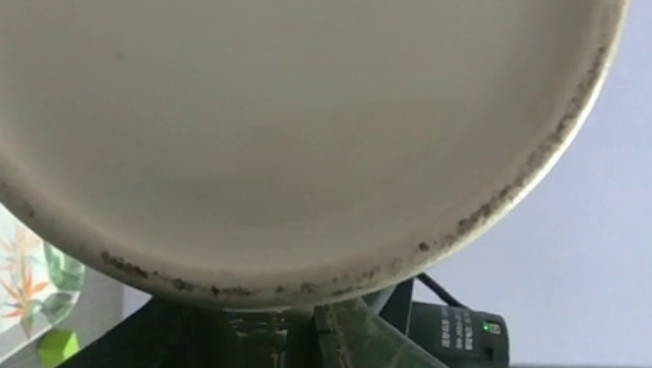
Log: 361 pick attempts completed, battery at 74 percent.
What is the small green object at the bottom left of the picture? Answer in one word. Block
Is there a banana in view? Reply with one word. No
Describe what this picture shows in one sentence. A large round off-white surface with a worn, dark-speckled rim fills most of the view, with dark gripper parts below it, a black device with a green light at the lower right, and a leaf-patterned item beside a green block at the lower left.
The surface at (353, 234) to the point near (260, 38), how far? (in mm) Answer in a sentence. A straight line from the surface at (353, 234) to the point near (260, 38) would be 30 mm long.
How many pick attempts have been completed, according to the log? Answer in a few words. 361 pick attempts
